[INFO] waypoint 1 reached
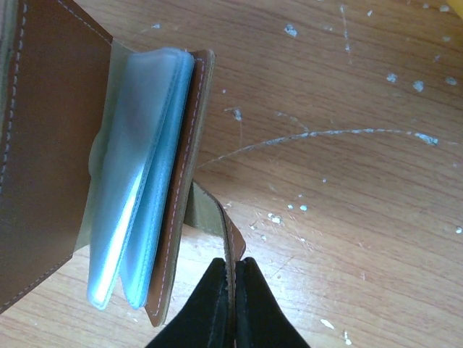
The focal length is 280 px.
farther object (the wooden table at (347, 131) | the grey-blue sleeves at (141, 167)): wooden table
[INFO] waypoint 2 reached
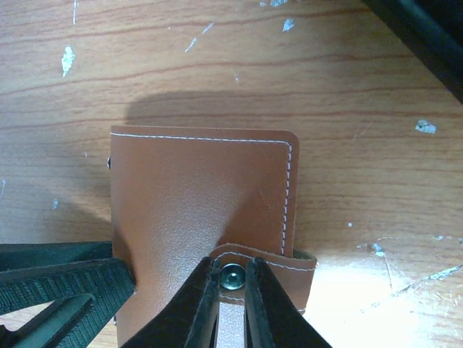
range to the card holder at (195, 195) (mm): 106
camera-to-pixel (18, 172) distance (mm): 149
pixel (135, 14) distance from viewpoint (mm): 118
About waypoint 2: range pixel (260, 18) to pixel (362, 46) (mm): 38
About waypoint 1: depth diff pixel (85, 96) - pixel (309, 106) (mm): -36
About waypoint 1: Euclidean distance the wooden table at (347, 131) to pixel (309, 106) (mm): 22
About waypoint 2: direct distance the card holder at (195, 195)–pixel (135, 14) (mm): 81
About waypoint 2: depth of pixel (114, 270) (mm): 112
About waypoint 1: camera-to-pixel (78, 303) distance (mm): 169
